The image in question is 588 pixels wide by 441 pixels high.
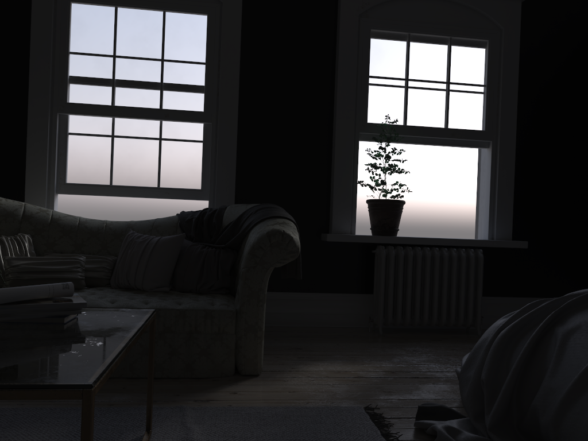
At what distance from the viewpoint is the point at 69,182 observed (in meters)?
4.65

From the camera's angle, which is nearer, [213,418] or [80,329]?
[80,329]

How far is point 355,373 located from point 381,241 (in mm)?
1659

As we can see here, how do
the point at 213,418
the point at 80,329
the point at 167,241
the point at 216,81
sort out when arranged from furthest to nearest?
the point at 216,81, the point at 167,241, the point at 213,418, the point at 80,329

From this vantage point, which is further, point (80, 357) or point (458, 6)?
point (458, 6)

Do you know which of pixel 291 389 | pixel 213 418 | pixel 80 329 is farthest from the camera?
pixel 291 389

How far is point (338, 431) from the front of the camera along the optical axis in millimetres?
2390

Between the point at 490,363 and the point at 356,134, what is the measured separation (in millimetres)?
2966

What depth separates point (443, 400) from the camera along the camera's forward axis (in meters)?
2.91

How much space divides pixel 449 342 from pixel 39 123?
13.5ft

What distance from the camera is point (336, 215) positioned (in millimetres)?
4864

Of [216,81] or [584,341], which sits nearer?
[584,341]

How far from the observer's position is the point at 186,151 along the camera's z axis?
15.7 ft

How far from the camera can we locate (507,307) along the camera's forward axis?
5228 mm

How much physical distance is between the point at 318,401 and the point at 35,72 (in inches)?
148

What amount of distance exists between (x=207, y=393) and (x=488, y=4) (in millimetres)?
4538

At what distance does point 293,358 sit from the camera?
12.2 ft

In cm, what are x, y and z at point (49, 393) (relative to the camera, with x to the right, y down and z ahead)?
(-57, 38, 118)

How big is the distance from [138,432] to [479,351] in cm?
174

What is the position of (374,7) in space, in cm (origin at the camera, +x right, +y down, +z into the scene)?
(78, -216, 494)

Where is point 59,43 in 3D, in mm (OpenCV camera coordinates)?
(-2095, -1668, 4547)

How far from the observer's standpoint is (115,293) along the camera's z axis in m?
3.52

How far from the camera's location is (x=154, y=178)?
15.6 ft
